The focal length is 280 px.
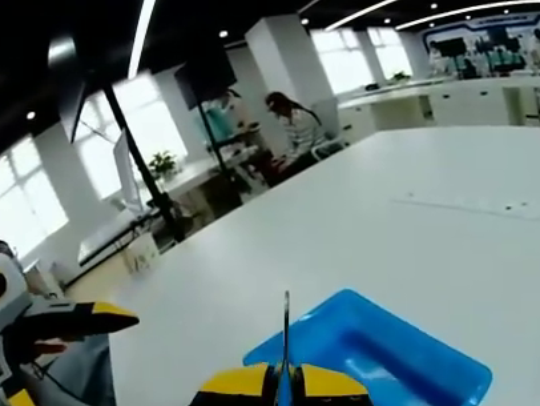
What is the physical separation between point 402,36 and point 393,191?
7419 millimetres

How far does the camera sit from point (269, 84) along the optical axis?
13.987 feet

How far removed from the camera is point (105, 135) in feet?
11.510

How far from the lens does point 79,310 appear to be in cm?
20.4

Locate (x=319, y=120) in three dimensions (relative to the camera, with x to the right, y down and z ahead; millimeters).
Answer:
(416, -705, 2285)

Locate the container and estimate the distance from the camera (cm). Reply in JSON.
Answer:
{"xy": [385, 368], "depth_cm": 20.3}

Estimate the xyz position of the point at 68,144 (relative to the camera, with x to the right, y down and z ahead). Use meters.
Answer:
(-3.051, -0.957, 3.392)

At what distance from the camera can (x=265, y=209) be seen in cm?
73.8

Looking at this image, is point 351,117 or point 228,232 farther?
point 351,117

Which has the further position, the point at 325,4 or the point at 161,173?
the point at 325,4

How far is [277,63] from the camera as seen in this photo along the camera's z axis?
3847 millimetres

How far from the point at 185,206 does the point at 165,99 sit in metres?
2.213

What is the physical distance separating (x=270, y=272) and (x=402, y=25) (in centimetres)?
747.3

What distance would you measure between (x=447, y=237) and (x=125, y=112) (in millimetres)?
4558

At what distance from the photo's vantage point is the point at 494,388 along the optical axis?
0.130m

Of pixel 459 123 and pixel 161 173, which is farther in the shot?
pixel 161 173

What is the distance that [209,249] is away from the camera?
62.9 cm

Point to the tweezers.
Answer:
(286, 348)

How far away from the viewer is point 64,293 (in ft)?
10.479
